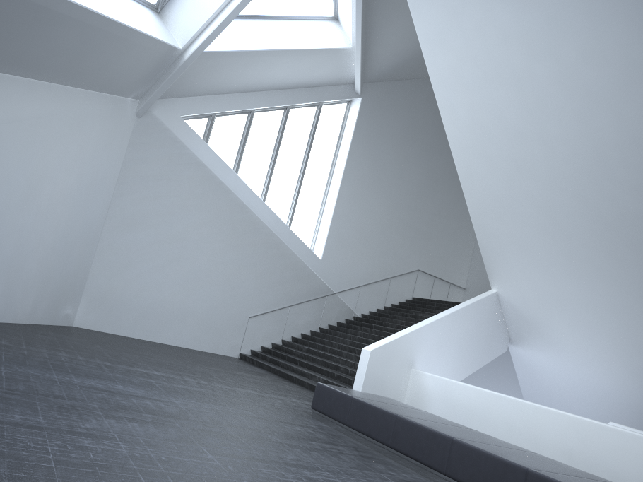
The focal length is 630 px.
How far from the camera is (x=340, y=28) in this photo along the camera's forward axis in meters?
18.9

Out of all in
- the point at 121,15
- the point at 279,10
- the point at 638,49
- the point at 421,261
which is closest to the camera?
the point at 638,49

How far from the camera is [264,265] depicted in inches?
765

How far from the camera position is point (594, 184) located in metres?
11.5

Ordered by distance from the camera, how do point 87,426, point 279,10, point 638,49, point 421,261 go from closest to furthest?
point 87,426
point 638,49
point 279,10
point 421,261

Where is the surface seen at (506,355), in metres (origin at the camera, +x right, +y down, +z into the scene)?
(7.01, 4.32, 23.79)

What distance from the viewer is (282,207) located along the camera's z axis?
20573 millimetres

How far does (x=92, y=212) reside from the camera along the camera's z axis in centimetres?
1510

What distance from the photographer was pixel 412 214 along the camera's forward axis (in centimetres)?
2417

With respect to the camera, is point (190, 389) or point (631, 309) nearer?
point (190, 389)

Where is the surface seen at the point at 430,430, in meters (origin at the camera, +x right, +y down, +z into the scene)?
(1.34, 2.32, 7.70)

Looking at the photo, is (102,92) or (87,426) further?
(102,92)

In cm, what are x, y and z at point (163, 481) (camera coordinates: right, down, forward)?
(-119, 181, 472)

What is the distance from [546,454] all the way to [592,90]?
6.08 meters

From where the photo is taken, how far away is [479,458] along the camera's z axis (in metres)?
6.90

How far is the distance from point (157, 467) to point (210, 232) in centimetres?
1326

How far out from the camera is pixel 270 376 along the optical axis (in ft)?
51.4

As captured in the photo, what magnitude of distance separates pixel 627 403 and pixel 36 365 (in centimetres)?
1325

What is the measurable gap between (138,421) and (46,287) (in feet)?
27.4

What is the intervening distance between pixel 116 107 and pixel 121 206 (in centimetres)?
257

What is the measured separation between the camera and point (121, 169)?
52.7 feet

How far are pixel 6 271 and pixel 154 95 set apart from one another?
585cm
